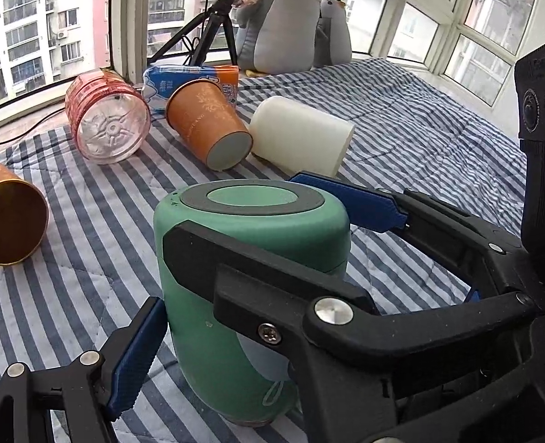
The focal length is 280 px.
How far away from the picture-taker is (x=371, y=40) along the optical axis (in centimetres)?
88.2

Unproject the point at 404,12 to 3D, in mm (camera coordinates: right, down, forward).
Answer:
(596, -905, 871)

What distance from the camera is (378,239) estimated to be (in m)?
0.268

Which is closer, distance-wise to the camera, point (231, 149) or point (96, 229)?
point (96, 229)

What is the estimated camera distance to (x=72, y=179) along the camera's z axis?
0.232 metres

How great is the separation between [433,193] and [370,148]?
0.367 ft

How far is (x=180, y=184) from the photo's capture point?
10.18 inches

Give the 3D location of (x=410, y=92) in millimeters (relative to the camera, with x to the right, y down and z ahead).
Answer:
(352, -323, 594)

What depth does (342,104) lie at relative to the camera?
0.475m

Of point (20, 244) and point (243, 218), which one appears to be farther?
point (20, 244)

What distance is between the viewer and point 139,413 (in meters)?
0.127

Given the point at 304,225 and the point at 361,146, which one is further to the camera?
the point at 361,146

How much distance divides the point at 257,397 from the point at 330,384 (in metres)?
0.074

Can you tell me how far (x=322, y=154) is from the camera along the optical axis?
0.841 ft

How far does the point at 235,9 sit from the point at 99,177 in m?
0.437

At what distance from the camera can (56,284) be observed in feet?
0.538

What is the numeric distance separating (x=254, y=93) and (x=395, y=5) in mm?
821
